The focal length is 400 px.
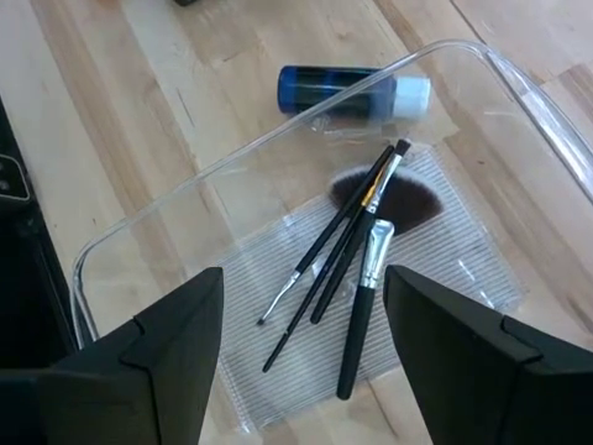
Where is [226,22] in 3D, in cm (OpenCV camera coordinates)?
(-5.7, -16.3, 32.4)

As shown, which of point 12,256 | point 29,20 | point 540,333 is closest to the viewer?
point 540,333

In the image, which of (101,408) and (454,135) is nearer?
(101,408)

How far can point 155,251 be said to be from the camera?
0.307 m

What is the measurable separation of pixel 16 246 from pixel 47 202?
4.6 centimetres

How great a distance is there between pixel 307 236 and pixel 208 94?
0.460ft

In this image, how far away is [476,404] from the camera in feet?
0.243

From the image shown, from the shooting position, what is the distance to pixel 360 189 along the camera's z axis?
0.884ft

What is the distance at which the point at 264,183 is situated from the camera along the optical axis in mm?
300

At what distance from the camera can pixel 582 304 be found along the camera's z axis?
0.834ft

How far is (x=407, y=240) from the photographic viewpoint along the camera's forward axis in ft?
0.902

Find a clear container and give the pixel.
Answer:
(524, 100)

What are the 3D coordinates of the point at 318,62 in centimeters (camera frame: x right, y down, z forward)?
(1.6, -12.2, 30.6)

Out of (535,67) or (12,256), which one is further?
(12,256)

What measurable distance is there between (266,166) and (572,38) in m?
0.224

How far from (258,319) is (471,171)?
7.00 inches

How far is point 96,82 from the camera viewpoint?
338mm

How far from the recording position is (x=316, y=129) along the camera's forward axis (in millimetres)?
298
